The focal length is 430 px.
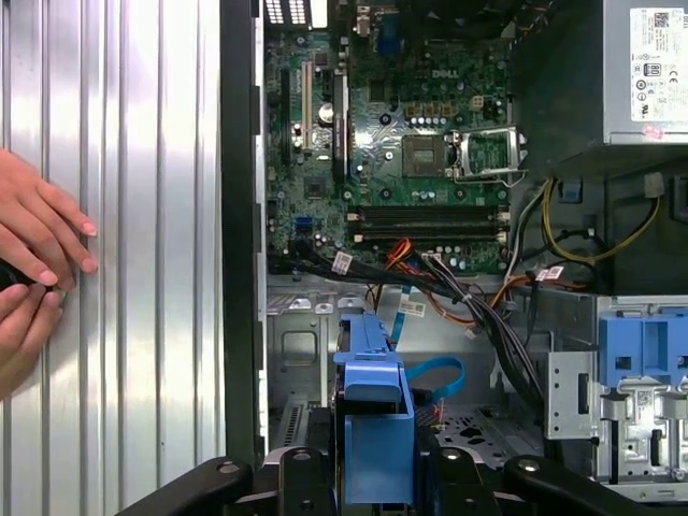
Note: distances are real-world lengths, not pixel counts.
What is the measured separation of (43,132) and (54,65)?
0.233ft

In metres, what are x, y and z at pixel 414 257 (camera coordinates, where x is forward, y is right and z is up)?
(0.394, 0.067, 0.005)

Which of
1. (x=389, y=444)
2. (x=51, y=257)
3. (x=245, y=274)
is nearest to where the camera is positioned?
(x=389, y=444)

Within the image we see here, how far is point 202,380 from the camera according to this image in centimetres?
44.7

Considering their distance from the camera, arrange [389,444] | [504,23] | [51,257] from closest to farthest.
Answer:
[389,444] → [504,23] → [51,257]

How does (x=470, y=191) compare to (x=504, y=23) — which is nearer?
(x=504, y=23)

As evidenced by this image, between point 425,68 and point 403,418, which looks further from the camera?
point 425,68

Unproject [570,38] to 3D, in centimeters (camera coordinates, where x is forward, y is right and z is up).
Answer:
(33.1, 17.9, 17.6)

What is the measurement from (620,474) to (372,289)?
0.226m

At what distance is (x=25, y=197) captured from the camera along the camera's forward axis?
1.311 ft

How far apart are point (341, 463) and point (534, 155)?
13.81 inches

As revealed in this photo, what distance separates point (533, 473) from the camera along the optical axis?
10.5cm

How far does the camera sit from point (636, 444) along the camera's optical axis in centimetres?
29.3

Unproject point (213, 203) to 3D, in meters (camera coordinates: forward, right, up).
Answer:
(0.445, -0.133, 0.062)

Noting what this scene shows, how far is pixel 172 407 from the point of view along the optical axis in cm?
44.7

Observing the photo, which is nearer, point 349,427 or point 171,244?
point 349,427

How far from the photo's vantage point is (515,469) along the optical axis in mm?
108

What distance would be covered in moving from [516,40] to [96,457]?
0.608m

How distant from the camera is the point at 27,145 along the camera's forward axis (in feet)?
1.436

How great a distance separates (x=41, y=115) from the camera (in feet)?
1.435

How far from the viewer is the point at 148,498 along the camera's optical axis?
0.303 feet

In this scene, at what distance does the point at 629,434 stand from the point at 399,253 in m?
0.210

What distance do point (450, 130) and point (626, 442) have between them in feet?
0.995
